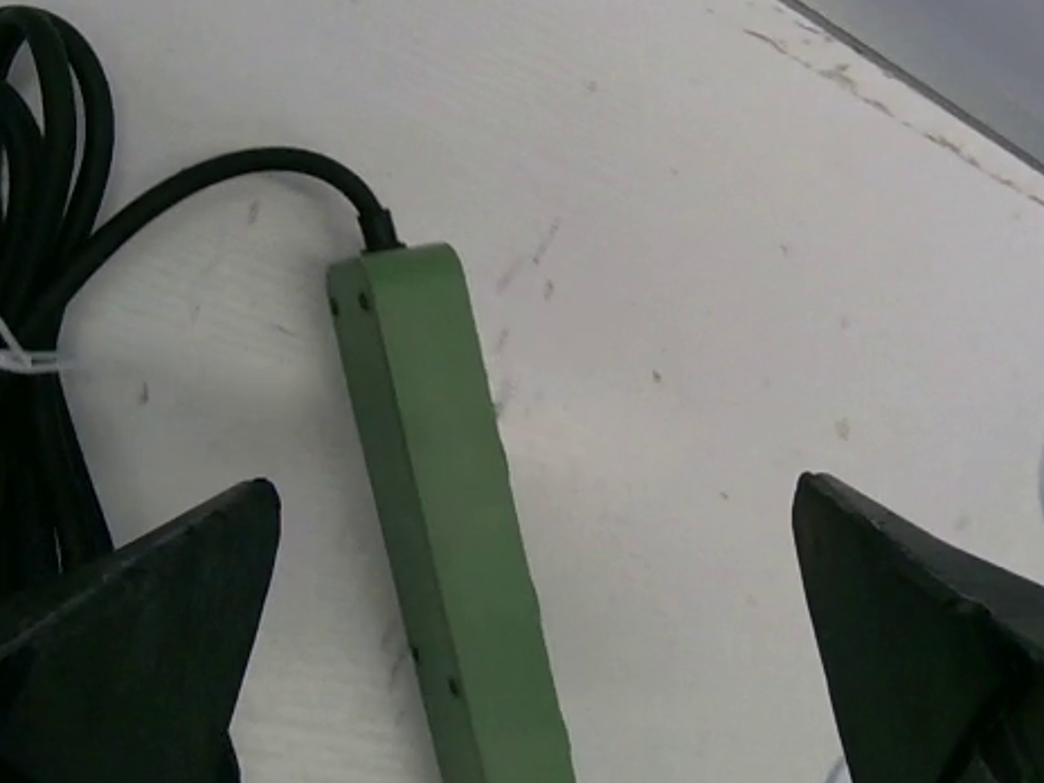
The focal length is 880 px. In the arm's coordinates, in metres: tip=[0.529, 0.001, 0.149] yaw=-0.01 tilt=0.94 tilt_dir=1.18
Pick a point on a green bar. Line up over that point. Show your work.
Green bar: at (460, 534)
Spot straight below the gripper: (398, 437)
Gap right in the picture ≈ 0.015 m
Gap up in the picture ≈ -0.026 m
Picture right, in the arm's axes = (cos(yaw), sin(yaw)) = (cos(-0.01), sin(-0.01)) = (1.000, -0.010)
Picture up, in the arm's axes = (-sin(yaw), cos(yaw)) = (0.010, 1.000)
Move = gap right · picture right + gap up · picture up = 0.015 · (1.000, -0.010) + (-0.026) · (0.010, 1.000) = (0.015, -0.026) m
Target = tip + move = (0.529, 0.001) + (0.015, -0.026) = (0.544, -0.025) m
Distance to move = √(0.015² + (-0.026)²) = 0.030 m
Lined up to begin with (within 0.02 m)? 0.030 ≥ 0.02, so no
